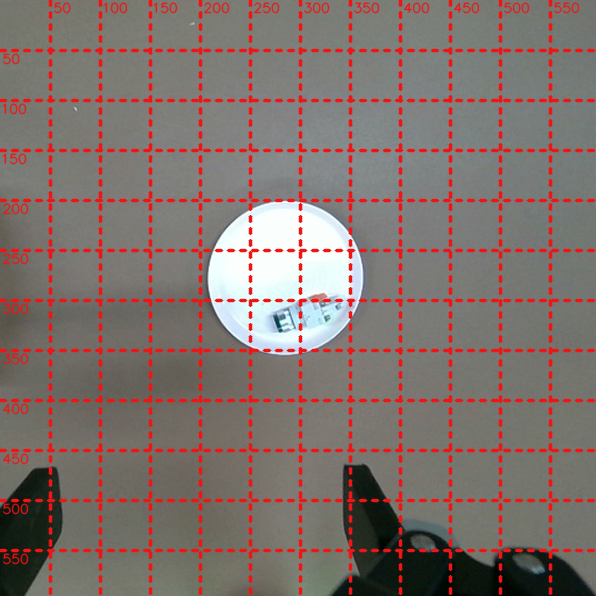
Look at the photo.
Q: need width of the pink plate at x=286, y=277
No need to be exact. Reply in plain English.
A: Something like 186 mm.
